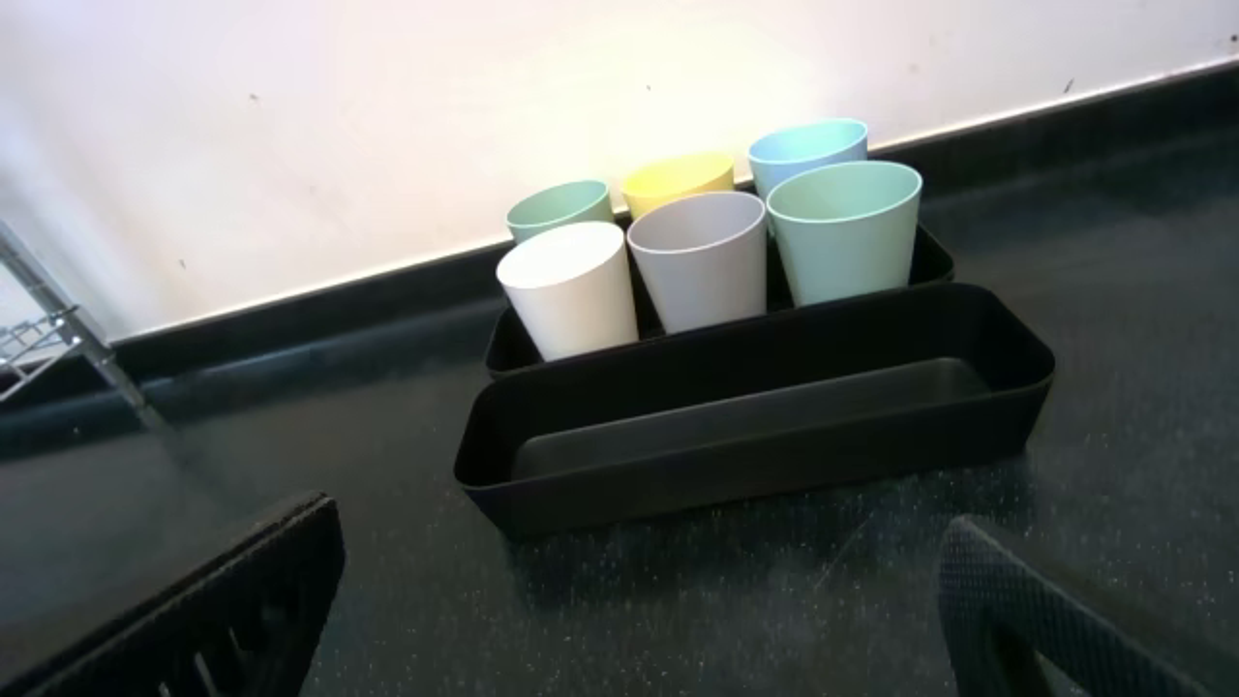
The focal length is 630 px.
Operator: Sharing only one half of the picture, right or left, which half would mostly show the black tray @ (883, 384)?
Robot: right
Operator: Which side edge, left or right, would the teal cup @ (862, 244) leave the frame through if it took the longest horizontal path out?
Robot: left
